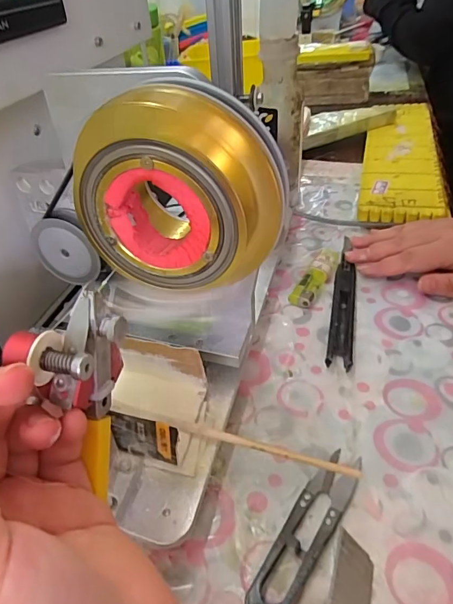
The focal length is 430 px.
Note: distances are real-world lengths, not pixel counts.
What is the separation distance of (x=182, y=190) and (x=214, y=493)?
0.576 feet

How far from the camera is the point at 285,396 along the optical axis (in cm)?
31.3

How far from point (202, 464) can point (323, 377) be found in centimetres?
11.4

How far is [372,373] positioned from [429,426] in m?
0.048

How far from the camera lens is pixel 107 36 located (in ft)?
1.030

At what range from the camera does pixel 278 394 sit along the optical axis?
1.033 ft

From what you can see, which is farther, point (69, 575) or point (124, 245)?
point (124, 245)

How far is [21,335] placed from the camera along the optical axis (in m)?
0.158

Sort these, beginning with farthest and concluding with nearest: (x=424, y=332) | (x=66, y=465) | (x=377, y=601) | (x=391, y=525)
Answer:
(x=424, y=332)
(x=391, y=525)
(x=377, y=601)
(x=66, y=465)

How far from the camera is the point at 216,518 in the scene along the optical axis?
256mm

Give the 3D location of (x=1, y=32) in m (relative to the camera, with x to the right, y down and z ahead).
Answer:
(-0.124, -0.149, 0.211)

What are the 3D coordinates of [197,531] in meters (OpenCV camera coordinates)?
(-0.018, 0.123, 0.251)

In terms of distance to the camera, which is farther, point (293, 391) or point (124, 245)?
point (293, 391)

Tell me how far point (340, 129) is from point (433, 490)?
0.503 m

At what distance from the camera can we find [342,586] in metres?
0.231

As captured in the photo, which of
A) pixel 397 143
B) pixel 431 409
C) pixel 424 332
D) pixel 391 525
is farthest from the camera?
pixel 397 143

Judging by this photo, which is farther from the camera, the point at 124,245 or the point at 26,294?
the point at 26,294

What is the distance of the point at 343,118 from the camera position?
625 mm

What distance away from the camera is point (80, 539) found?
0.512 ft

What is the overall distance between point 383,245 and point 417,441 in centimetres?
18.9

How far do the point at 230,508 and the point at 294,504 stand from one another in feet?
0.118

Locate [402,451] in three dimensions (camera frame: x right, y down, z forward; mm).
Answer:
(103, 87, 281)

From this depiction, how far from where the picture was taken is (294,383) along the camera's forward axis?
322 mm
